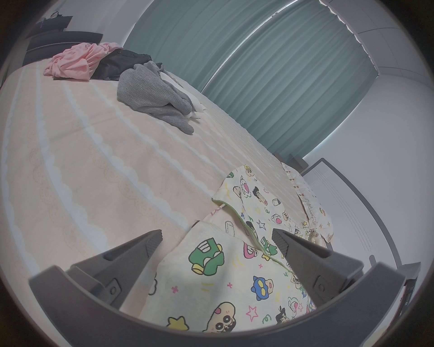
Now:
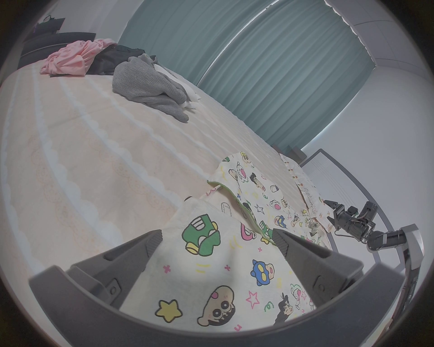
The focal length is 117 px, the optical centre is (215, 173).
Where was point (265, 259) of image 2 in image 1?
[265, 275]
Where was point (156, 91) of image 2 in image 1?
[161, 102]
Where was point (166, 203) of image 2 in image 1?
[172, 225]
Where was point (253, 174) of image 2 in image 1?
[256, 188]
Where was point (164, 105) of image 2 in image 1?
[170, 116]
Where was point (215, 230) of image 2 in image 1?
[220, 252]
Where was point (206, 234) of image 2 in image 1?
[211, 256]
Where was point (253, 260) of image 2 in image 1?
[254, 276]
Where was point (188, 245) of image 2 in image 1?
[194, 266]
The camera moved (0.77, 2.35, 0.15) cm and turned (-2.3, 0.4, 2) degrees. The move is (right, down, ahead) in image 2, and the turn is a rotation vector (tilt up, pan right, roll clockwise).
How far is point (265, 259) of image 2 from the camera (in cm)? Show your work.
Match in image 1: (265, 275)
Lens distortion: too large to triangulate
Estimated depth ~ 15.3 cm
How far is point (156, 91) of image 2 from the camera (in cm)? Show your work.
Match in image 1: (161, 102)
Lens distortion: too large to triangulate
Estimated depth ~ 22.8 cm
